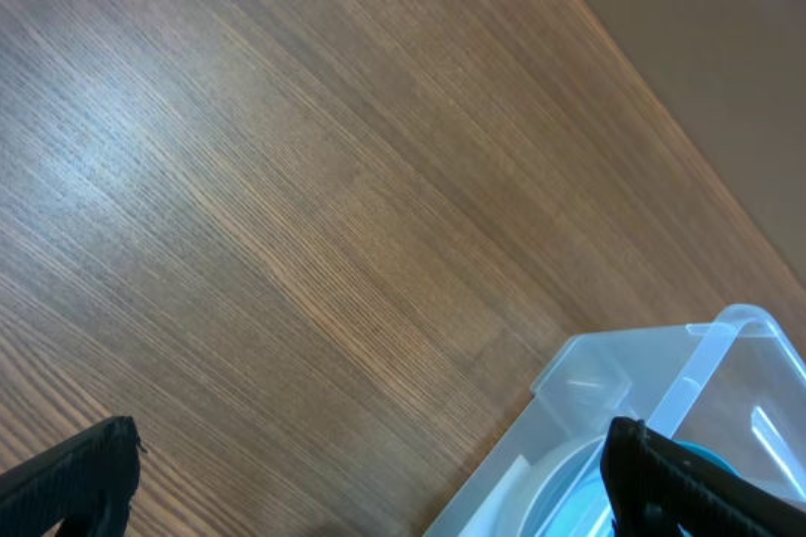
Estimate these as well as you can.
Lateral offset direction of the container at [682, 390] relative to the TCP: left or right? right
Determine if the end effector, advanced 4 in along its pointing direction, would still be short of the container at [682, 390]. yep
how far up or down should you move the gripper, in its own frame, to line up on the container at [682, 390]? down: 3.8 in
